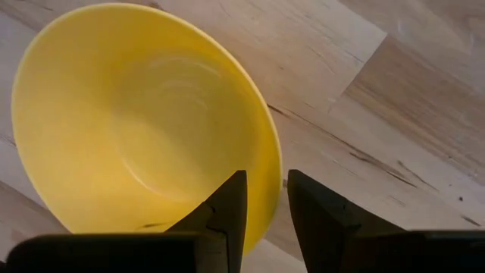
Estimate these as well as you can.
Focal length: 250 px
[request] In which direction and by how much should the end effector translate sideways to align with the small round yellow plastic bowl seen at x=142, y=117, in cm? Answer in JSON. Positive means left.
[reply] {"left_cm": 7.3}
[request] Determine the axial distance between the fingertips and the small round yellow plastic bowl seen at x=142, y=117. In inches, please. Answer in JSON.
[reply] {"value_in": 1.6}
